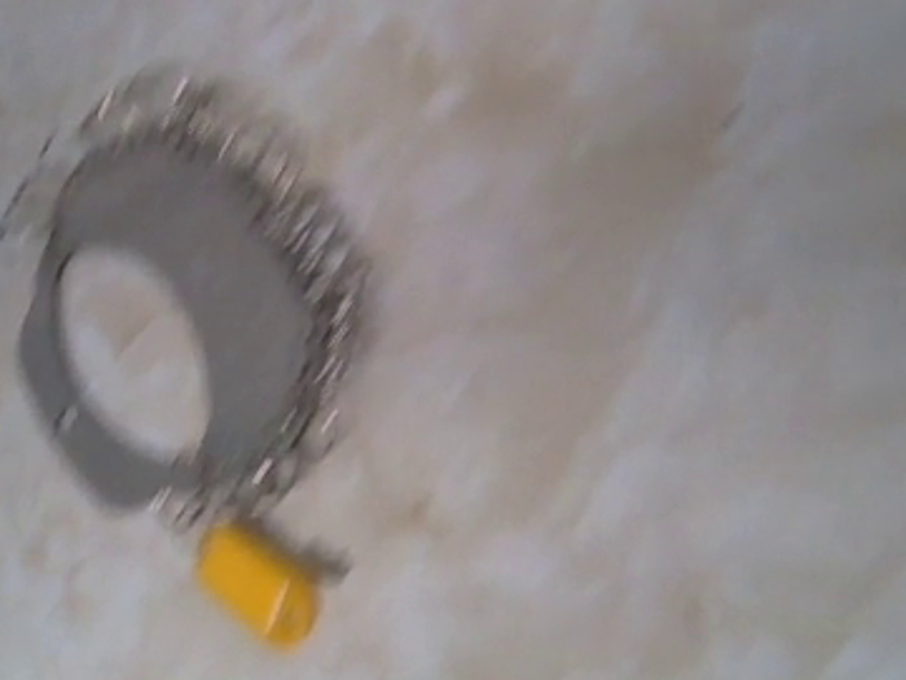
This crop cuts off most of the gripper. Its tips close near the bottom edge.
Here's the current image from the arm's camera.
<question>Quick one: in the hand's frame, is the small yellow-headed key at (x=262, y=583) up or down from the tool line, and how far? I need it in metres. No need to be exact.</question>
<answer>down: 0.12 m</answer>
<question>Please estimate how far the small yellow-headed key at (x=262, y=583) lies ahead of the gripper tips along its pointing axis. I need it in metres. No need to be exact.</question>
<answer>0.15 m</answer>
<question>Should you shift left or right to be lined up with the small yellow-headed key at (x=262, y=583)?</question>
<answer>left</answer>
